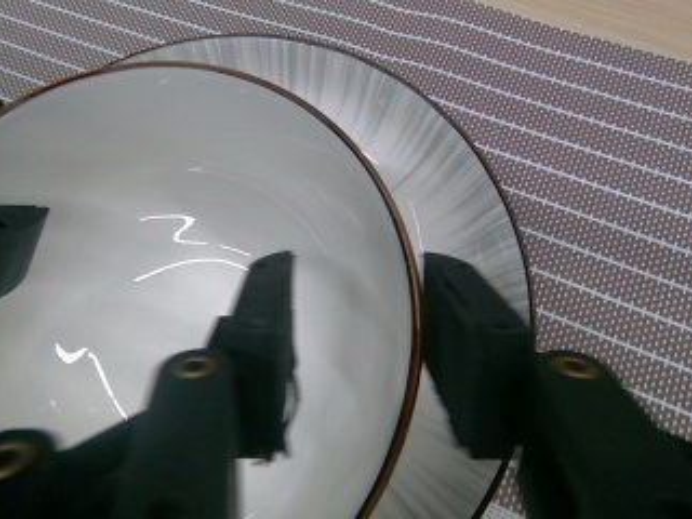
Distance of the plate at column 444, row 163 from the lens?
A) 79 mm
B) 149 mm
B
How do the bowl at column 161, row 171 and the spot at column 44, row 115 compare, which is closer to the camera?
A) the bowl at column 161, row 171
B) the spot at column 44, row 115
B
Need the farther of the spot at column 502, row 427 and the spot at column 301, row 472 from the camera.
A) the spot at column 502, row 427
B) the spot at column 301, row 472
B
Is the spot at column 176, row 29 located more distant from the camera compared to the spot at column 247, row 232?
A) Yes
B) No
A
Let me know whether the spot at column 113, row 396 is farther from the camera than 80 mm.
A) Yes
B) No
A
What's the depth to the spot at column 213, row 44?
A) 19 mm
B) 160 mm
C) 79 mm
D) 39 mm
B
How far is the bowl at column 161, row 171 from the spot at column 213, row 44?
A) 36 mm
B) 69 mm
B
